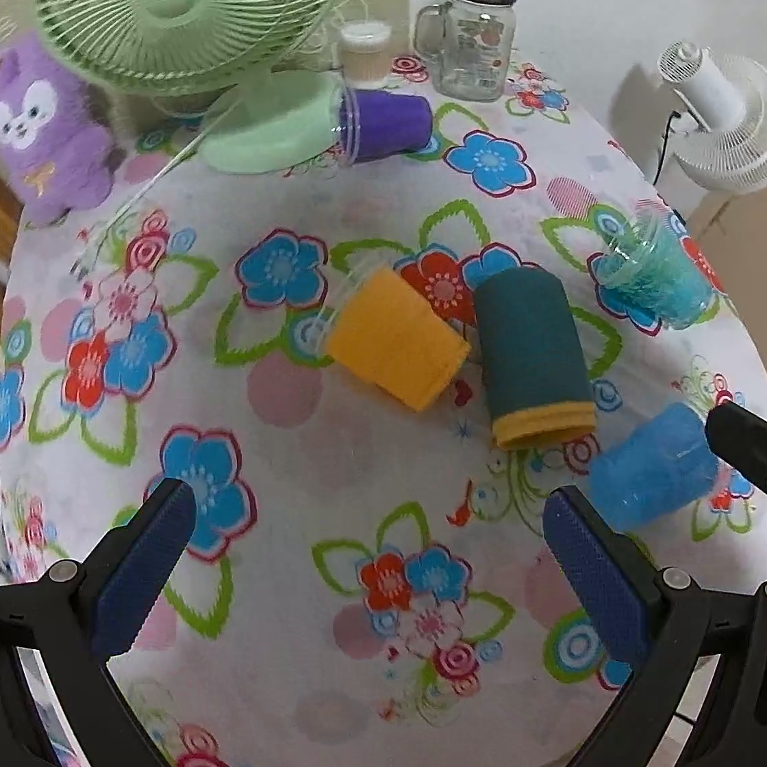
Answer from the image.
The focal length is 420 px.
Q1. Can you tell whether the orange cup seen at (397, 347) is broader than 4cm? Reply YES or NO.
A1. YES

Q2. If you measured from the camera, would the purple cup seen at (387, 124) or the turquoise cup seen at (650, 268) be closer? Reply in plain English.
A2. That would be the turquoise cup.

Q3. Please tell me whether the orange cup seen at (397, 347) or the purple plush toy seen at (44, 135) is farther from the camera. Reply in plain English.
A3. the purple plush toy

